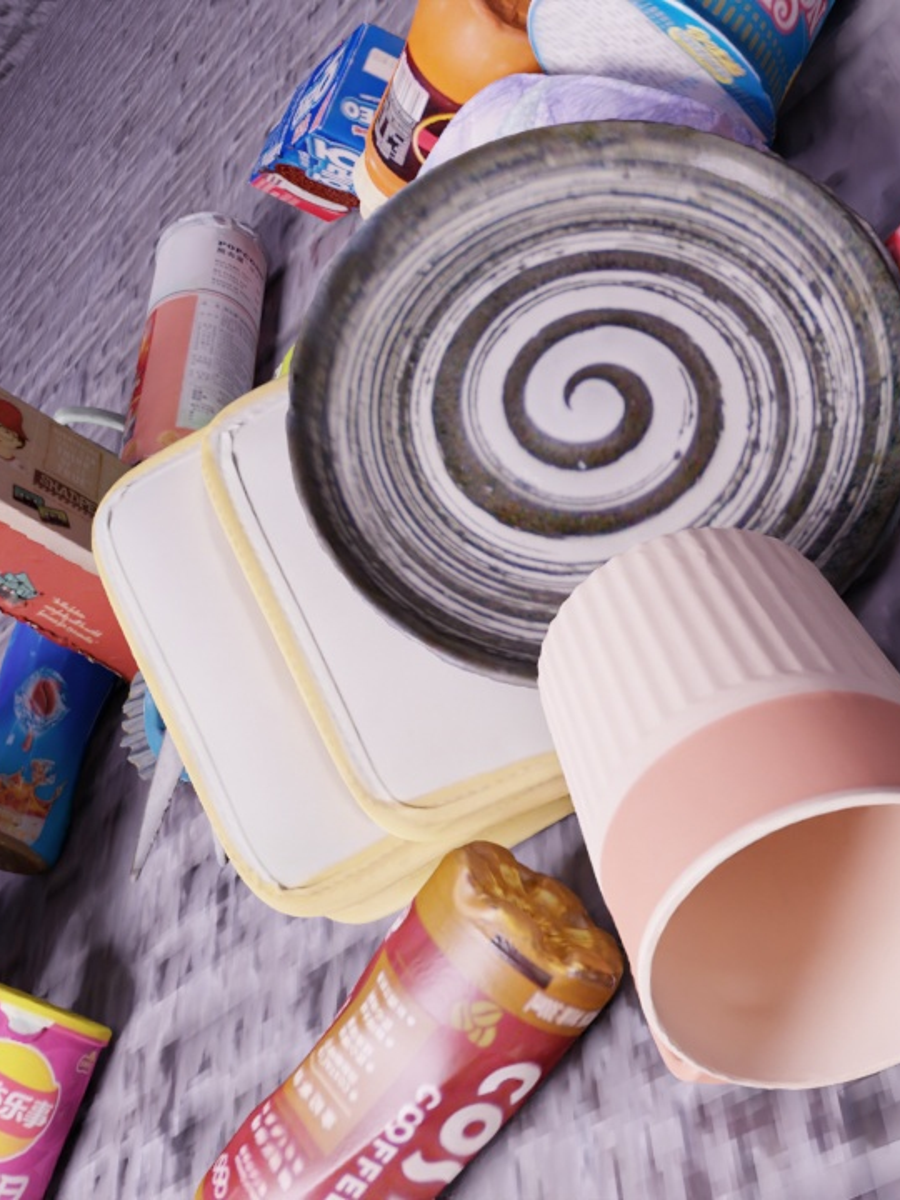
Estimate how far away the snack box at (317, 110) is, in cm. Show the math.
Opposite edges: (372, 24), (300, 209)
Real size ≈ 10.3 cm
Apparent size = √((372 − 300)² + (209 − 24)²) = 199 px
Focal length ≈ 1530 px
Depth = focal length × real size / apparent size = 1530 × 10.3 / 199 = 79.2 cm
